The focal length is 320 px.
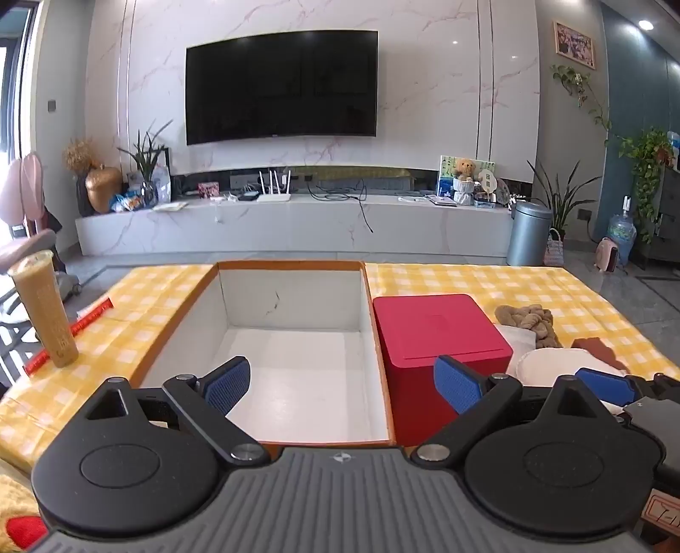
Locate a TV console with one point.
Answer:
[297, 221]

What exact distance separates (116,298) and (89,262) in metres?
1.753

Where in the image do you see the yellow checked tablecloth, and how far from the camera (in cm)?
(489, 281), 62.8 cm

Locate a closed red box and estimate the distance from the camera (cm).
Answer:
(438,336), 27.5 cm

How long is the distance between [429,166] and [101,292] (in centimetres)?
203.7

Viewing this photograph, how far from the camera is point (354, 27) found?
56.60 inches

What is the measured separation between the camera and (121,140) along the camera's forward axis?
1669mm

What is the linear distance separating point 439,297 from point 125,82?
2.411 metres

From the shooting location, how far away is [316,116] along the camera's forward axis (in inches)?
63.55

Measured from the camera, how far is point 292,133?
1.660m

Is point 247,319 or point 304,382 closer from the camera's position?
point 304,382

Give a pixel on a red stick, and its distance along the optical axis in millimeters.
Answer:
[93, 314], 461 millimeters

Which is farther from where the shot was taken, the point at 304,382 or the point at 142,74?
the point at 142,74

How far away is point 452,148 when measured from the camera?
177.6cm

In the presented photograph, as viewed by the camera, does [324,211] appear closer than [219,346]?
No

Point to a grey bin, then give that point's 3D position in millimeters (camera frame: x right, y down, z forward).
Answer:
[527, 234], at (1048, -278, 1574)

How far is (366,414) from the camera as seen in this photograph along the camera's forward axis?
1.078ft

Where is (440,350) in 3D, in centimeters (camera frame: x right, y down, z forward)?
(8.3, 5.6, 25.7)

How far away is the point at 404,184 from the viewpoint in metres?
1.896

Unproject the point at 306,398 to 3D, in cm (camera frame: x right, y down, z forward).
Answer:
(-4.1, 13.2, 35.1)

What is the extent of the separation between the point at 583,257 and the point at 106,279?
3225 mm

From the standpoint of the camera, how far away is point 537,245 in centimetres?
157.4
